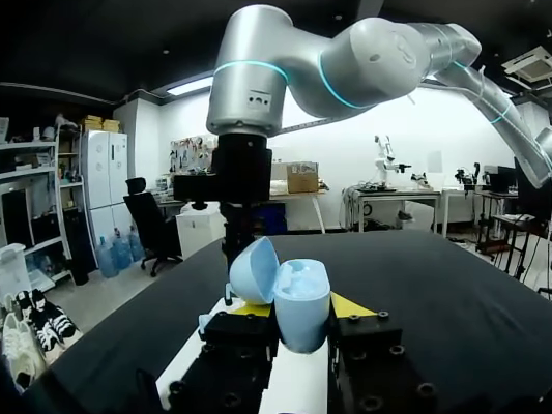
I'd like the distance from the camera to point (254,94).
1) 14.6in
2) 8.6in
2) 8.6in
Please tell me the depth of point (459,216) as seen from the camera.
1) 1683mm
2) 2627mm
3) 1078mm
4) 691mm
2) 2627mm
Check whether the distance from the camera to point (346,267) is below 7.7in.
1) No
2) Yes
1) No
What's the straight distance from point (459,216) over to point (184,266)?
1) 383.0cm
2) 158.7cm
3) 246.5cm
1) 383.0cm
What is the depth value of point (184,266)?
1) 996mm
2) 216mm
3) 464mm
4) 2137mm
3) 464mm
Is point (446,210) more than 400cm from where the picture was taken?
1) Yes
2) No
2) No
